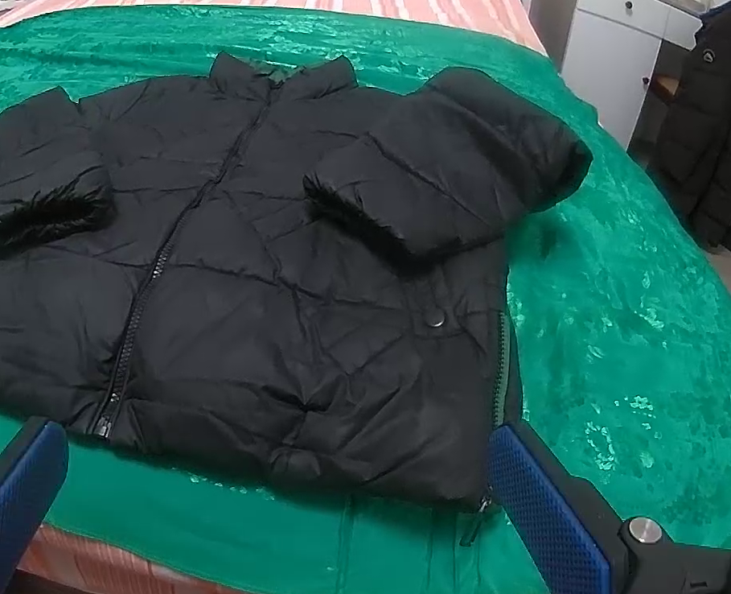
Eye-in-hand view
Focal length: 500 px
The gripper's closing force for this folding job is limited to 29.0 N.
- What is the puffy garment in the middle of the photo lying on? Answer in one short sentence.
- It is lying on a shiny green cloth.
- What distance is there between the bed seen at (x=189, y=579) and the spot at pixel (x=605, y=485)? Round it. Tell me briefly.
- My estimate is 31 centimetres.
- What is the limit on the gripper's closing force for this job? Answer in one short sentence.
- The closing force is limited to 29.0 N.
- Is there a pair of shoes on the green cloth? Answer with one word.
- No
- what depth is the bed seen at (x=189, y=579) at
Round it. Tell me briefly.
- It's roughly 28 centimetres from the lens.
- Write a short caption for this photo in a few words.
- Black padded jacket laid out flat
- Do you think the spot at pixel (x=447, y=257) or the spot at pixel (x=84, y=67) is closer to the camera? Tell me briefly.
- The spot at pixel (x=447, y=257) is nearer the lens.
